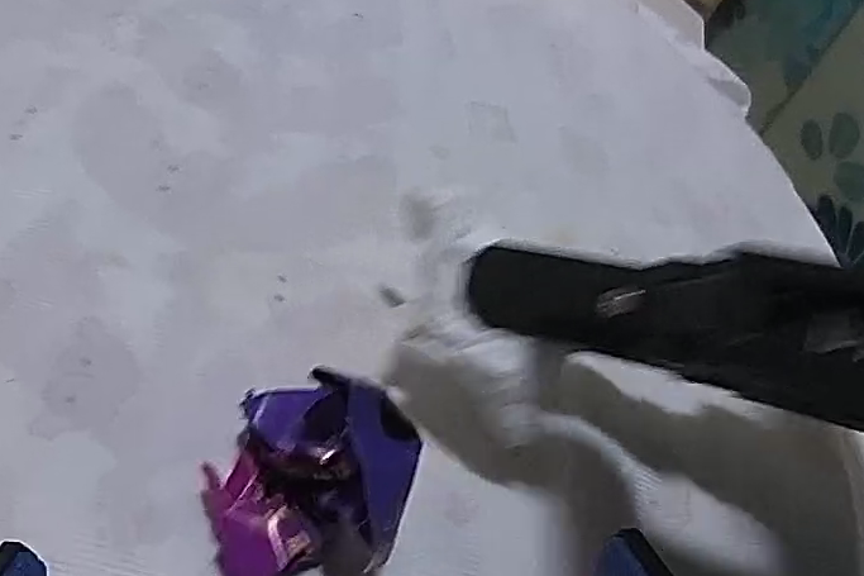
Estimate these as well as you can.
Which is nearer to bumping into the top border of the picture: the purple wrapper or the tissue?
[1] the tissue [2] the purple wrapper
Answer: [1]
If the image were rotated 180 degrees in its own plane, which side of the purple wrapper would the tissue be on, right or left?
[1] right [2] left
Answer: [2]
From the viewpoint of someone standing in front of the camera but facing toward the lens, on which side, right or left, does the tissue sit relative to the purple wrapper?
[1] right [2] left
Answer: [2]
